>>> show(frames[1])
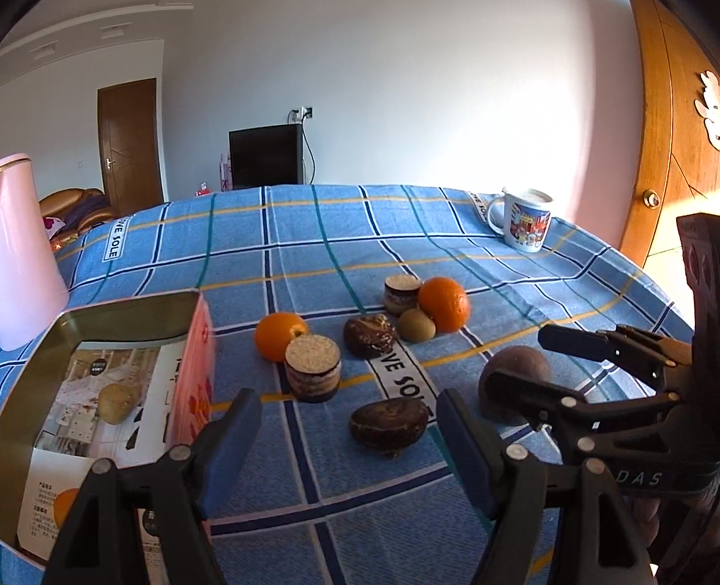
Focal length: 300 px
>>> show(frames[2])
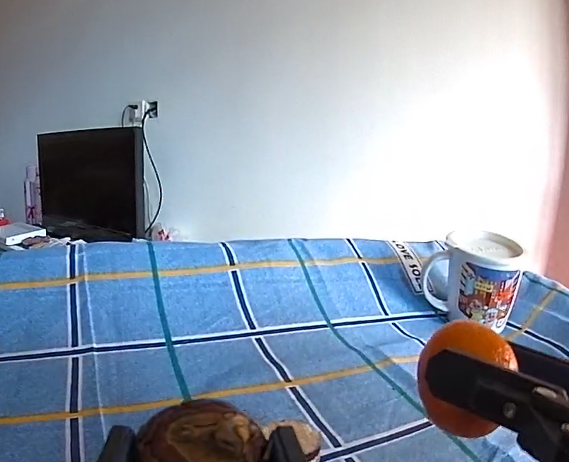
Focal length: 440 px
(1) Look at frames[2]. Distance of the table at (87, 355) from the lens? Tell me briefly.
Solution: The table at (87, 355) sits about 302 millimeters away.
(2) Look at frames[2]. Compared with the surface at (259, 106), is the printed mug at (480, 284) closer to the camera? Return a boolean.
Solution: true
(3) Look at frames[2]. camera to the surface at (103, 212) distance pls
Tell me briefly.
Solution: The camera is 1683 millimeters from the surface at (103, 212).
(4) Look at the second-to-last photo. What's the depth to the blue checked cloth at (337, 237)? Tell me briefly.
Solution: Estimated at 398 millimeters.
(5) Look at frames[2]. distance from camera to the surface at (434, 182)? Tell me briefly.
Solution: Looks like 1197 millimeters.
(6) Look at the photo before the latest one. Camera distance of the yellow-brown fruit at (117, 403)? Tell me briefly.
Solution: Close to 135 millimeters.
